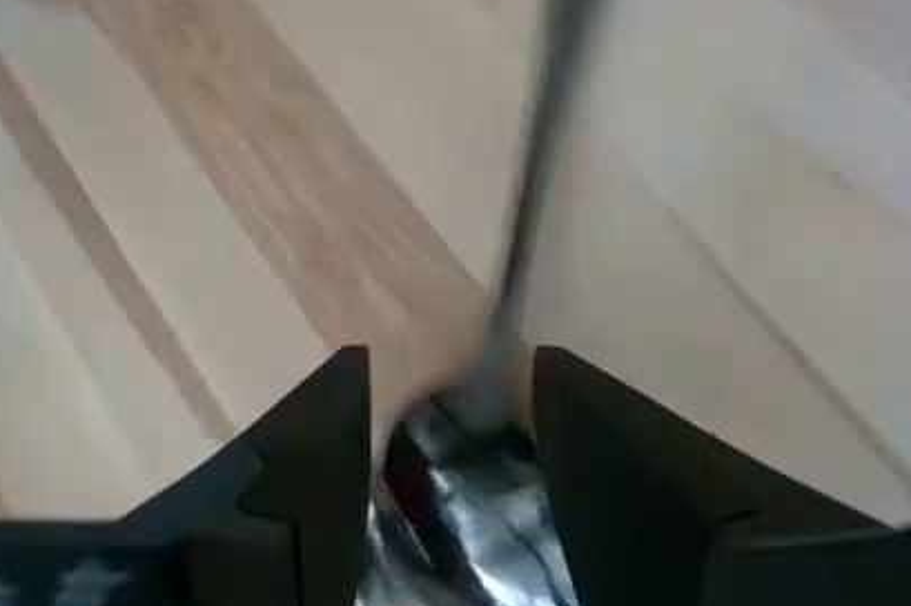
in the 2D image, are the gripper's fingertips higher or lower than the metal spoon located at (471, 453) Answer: higher
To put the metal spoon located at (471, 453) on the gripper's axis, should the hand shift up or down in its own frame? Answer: down
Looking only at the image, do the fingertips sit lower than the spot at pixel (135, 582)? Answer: no
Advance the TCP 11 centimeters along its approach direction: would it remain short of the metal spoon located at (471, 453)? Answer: no
